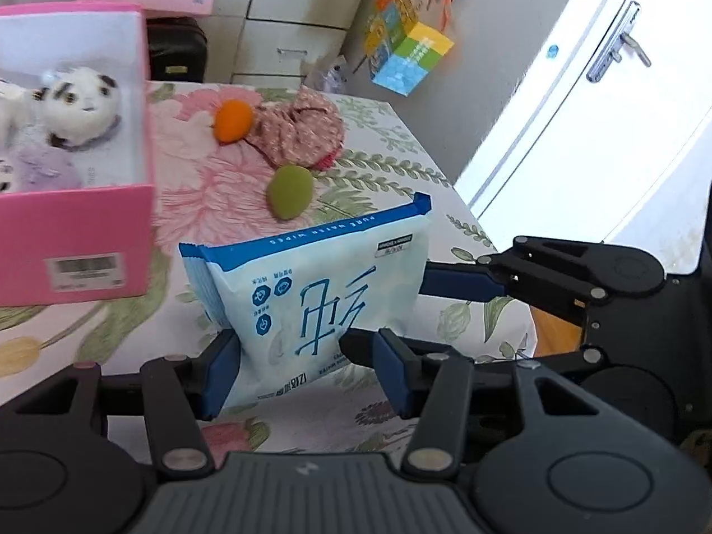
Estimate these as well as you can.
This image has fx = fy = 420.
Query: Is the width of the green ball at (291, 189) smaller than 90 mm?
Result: Yes.
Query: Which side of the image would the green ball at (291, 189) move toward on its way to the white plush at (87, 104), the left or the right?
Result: Left.
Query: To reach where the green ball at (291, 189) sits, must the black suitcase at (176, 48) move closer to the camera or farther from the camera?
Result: Closer.
